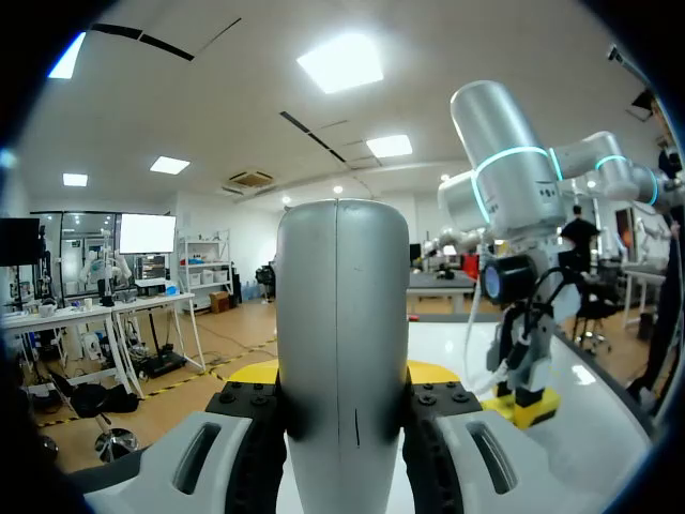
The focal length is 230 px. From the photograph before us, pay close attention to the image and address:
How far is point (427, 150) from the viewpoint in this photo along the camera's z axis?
3.150 meters

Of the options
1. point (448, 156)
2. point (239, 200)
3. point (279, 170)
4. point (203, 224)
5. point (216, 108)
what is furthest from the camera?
point (239, 200)

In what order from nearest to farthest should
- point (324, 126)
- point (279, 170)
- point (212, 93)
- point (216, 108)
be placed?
point (212, 93)
point (216, 108)
point (324, 126)
point (279, 170)

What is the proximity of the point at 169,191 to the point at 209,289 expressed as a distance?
2323 mm

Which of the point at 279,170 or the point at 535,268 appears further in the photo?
the point at 279,170

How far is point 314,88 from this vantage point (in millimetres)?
1699

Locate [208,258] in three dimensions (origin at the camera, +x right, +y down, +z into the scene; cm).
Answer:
(-304.7, -14.7, 428.5)

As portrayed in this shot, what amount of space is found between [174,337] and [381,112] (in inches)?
155.59

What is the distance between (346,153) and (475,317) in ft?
10.878

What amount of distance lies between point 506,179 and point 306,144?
10.704 ft

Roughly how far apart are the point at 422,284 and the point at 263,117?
2423mm

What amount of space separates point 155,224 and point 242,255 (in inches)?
144.43

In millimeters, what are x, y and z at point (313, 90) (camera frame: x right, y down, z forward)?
(-342, -1723, 1728)

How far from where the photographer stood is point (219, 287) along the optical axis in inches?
173.22

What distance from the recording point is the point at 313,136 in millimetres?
2673

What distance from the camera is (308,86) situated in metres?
1.654

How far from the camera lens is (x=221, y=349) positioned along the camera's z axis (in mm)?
2198

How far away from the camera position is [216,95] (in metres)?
1.477

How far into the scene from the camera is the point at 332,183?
4.497m

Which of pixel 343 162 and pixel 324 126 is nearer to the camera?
pixel 324 126

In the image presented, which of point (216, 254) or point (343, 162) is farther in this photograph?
point (216, 254)

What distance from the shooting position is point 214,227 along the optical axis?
4462mm

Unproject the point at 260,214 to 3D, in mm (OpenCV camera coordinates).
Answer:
(-2299, -1337, 5577)
